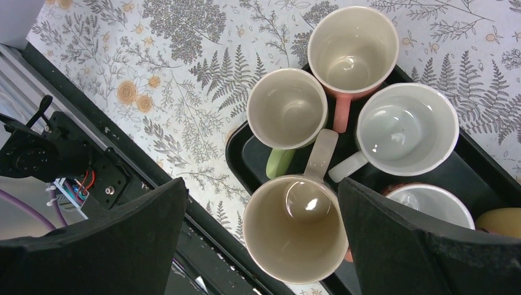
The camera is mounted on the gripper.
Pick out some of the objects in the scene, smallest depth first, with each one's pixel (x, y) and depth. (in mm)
1. white mug: [432, 200], 239 mm
2. beige mug: [293, 229], 282 mm
3. black tray: [469, 173], 308 mm
4. white mug: [404, 129], 320 mm
5. pink mug: [352, 51], 324 mm
6. white mug: [287, 109], 356 mm

